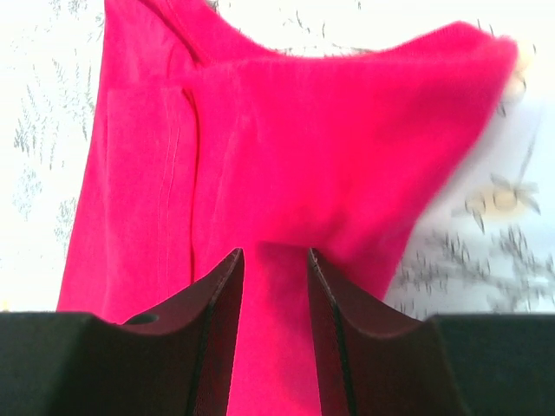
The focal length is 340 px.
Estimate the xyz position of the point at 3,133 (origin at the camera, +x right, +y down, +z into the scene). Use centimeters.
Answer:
(-28.2, -8.0, 34.5)

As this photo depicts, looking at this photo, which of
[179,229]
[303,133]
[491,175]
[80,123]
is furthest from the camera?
[80,123]

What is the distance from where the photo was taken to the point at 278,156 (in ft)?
0.503

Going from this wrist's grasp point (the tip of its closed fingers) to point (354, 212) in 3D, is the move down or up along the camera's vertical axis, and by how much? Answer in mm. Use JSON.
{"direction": "up", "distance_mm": 19}

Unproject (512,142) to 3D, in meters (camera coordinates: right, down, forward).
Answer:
(0.078, -0.023, 0.112)

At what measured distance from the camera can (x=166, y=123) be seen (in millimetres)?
198

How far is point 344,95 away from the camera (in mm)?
135

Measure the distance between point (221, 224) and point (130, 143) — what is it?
0.287 ft

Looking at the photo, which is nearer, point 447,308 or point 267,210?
point 447,308

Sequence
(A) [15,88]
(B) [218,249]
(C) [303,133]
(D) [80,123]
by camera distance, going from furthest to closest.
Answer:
(A) [15,88]
(D) [80,123]
(B) [218,249]
(C) [303,133]

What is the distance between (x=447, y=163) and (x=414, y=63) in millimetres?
37

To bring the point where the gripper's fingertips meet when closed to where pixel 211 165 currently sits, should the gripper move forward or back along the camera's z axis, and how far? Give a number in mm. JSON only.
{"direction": "forward", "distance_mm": 36}

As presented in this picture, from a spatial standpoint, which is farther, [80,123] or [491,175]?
[80,123]

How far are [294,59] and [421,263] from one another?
0.102 metres

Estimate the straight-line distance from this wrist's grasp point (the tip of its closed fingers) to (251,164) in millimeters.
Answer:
46

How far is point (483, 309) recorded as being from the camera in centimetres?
12.0

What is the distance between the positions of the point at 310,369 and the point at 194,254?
0.296 feet

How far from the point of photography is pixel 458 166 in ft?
0.399

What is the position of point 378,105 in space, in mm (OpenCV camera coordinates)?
(38, -40, 127)

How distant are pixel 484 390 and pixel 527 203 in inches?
4.16

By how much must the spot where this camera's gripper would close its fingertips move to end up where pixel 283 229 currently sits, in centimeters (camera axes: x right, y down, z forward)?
(0.4, -1.1, 1.0)

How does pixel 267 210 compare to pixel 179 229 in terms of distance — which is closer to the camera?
pixel 267 210

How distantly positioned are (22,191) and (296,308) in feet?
1.031

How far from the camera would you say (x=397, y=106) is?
0.401 feet

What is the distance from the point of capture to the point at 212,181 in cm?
18.6

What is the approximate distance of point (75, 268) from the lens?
0.275 meters

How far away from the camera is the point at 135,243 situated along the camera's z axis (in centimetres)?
22.1
